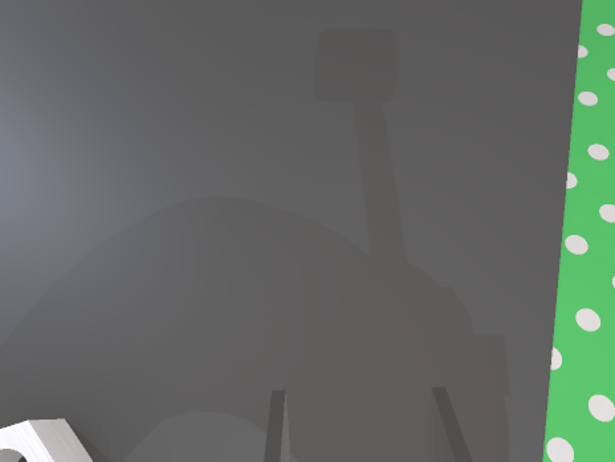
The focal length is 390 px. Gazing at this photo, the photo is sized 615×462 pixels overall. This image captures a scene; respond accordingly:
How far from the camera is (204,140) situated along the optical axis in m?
0.218

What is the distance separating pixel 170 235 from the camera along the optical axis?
0.642 feet

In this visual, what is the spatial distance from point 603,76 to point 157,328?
0.259 meters

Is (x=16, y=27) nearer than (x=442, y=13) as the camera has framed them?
No

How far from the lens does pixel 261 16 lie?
0.833 feet

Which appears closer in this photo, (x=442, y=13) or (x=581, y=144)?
(x=581, y=144)

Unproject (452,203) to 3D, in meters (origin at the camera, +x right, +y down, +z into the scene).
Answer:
(0.069, -0.013, 0.186)

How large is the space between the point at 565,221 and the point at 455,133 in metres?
0.067

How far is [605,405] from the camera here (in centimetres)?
14.6

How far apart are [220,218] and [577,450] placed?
17.5 centimetres

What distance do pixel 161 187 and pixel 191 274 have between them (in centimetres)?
5.3

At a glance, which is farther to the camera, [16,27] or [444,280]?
[16,27]

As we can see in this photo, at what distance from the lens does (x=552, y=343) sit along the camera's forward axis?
0.156 metres

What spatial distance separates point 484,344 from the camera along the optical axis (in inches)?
6.26

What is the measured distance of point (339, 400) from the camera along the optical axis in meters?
0.157

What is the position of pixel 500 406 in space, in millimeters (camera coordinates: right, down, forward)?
(74, 68, 149)

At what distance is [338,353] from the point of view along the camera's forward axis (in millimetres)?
164
